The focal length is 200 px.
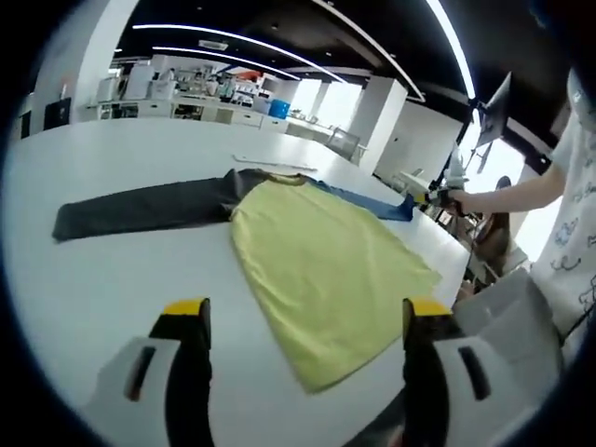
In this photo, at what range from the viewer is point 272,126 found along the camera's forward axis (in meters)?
2.364

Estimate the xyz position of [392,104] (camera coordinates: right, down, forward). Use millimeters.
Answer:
(2052, -2681, 3732)

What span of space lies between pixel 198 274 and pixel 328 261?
0.178 metres

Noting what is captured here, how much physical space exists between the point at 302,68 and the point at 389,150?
163.60 inches

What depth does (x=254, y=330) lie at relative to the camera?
158mm

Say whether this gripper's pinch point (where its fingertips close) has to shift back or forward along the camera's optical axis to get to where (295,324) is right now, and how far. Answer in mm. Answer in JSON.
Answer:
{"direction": "forward", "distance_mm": 52}

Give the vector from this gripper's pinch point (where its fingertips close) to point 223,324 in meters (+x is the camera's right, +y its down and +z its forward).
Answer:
(-0.073, 0.047, 0.026)

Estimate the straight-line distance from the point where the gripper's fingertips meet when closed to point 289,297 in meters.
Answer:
0.090

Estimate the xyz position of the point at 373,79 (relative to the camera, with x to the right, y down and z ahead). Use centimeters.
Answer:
(166.8, -338.7, 369.1)

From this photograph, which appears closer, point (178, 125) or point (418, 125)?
point (178, 125)

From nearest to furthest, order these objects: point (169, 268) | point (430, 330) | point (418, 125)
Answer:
point (430, 330) → point (169, 268) → point (418, 125)

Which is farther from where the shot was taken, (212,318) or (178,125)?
(178,125)

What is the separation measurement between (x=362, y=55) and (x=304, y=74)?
3485 millimetres

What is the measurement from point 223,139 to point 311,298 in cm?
65.3

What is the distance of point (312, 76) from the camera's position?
18.577ft

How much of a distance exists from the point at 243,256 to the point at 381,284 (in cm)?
20.5

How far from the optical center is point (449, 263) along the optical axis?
0.432m

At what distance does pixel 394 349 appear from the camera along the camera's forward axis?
17.5cm

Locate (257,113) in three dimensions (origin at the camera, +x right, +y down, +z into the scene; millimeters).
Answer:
(-610, -1334, 2179)

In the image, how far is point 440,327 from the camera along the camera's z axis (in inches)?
2.68

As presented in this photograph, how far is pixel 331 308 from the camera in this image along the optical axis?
20.9cm

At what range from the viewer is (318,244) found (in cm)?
31.0

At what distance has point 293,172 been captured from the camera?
1.853 ft

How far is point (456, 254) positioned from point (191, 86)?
21.707ft

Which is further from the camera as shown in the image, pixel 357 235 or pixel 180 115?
pixel 180 115

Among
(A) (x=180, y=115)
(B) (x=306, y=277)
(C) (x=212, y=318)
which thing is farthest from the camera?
(A) (x=180, y=115)

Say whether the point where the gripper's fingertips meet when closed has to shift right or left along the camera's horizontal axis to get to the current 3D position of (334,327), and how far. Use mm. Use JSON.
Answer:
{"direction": "right", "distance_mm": 34}
